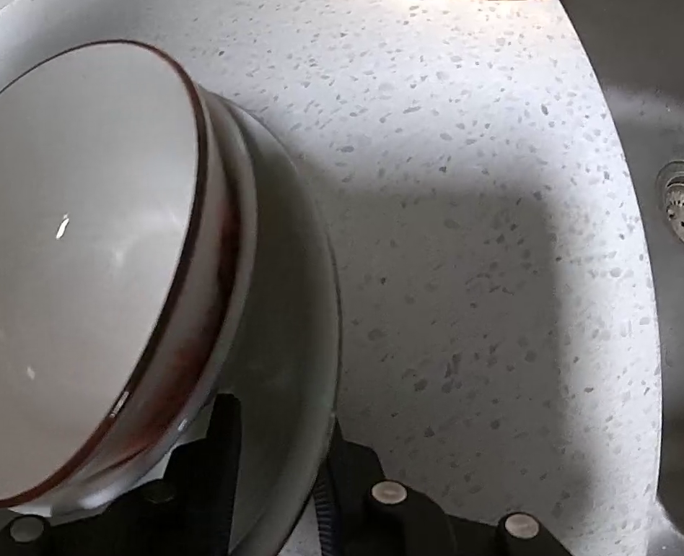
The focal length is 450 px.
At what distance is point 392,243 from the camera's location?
139 millimetres

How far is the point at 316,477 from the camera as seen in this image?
0.090m

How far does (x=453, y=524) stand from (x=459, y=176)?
0.105 meters

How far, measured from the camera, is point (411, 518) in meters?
0.071

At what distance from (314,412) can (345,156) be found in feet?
0.303

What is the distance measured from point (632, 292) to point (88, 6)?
1.190 ft

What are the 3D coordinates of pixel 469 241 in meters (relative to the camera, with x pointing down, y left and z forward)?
(-0.011, -0.040, 0.134)

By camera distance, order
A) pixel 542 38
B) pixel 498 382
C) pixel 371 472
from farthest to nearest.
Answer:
pixel 542 38, pixel 498 382, pixel 371 472

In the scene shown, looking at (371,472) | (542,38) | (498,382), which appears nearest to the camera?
(371,472)

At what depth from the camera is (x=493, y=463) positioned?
11.3cm

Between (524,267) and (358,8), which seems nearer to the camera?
(524,267)

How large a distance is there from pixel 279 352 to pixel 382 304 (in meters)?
0.042

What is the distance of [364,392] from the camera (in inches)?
4.99

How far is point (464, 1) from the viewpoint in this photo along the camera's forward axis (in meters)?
0.163

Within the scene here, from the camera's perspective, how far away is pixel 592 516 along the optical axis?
101 mm

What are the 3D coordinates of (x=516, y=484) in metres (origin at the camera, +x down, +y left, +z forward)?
(0.057, -0.052, 0.109)

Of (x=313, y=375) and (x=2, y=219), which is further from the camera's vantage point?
(x=2, y=219)

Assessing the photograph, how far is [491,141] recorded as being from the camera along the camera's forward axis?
0.142 metres

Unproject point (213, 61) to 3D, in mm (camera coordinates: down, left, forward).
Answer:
(-102, 57, 184)

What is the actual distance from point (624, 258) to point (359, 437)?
3.96 inches

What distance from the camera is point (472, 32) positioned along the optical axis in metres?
0.157

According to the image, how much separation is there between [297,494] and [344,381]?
46 mm

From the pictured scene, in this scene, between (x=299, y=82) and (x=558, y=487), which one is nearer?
(x=558, y=487)
